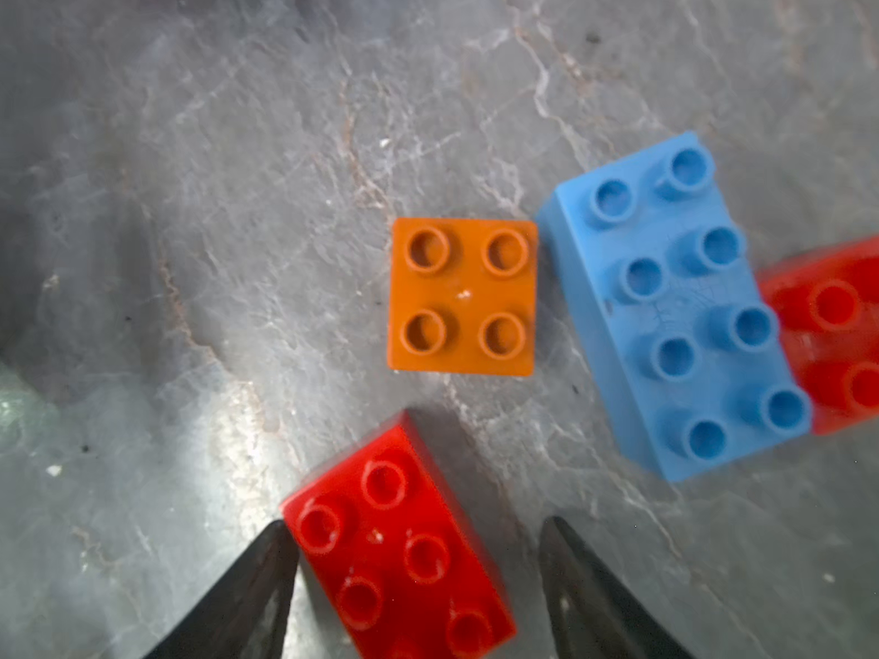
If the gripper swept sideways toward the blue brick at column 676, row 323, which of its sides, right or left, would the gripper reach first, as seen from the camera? left
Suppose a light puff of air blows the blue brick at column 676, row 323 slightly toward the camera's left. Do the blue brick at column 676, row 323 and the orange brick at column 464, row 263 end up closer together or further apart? closer together
